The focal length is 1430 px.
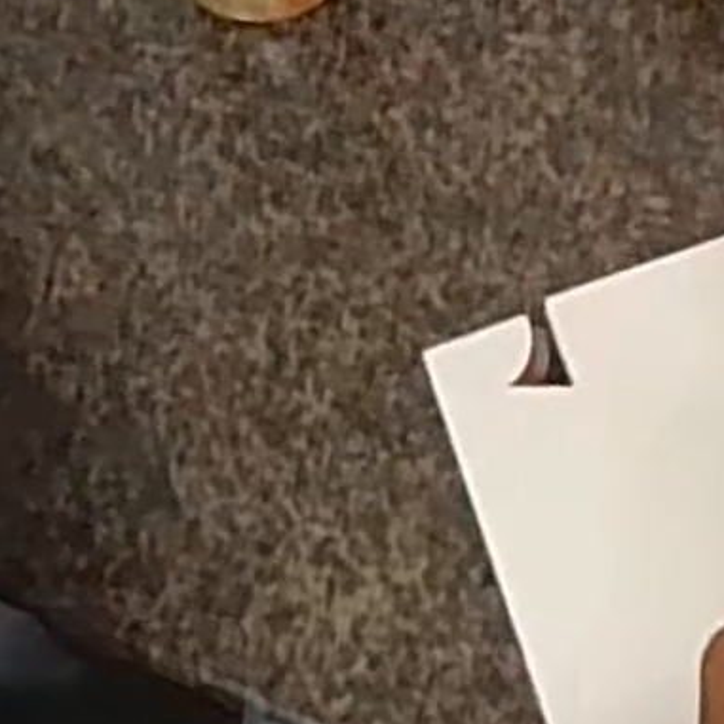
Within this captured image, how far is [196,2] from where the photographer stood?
28.70 inches

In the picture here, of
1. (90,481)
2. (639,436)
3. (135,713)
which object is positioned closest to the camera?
(639,436)

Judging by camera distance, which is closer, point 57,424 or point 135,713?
point 57,424

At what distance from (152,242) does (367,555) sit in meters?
0.186

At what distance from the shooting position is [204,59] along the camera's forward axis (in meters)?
0.730

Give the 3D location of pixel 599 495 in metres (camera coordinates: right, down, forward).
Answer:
(0.103, 0.057, 0.623)

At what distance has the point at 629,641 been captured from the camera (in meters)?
0.602

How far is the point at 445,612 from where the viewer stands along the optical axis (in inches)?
25.61

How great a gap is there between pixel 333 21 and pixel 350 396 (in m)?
0.198

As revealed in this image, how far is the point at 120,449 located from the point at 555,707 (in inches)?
9.19

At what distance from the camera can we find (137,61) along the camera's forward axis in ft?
2.412

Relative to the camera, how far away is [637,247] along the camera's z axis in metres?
0.678

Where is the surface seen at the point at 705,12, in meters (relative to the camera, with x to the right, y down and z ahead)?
(0.173, -0.176, 0.694)

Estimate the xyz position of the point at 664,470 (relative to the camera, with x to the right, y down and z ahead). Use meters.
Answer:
(0.131, 0.047, 0.620)

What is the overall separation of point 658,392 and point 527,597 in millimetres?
104

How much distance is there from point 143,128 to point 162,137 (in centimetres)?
1.1

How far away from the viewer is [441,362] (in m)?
0.640

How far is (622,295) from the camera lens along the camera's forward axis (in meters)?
0.638

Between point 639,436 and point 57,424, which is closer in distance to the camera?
point 639,436

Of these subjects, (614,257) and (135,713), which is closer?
(614,257)

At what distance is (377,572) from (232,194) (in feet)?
0.645

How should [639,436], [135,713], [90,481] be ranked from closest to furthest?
[639,436], [90,481], [135,713]

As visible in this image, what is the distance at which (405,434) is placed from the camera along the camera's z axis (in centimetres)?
67.0
